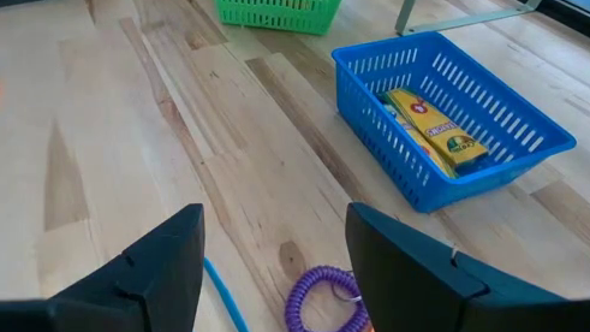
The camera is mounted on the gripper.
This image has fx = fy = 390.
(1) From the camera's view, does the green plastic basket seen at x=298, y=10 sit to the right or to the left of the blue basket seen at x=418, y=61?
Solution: Left
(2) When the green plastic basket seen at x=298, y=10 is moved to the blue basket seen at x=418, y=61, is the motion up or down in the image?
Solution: Down
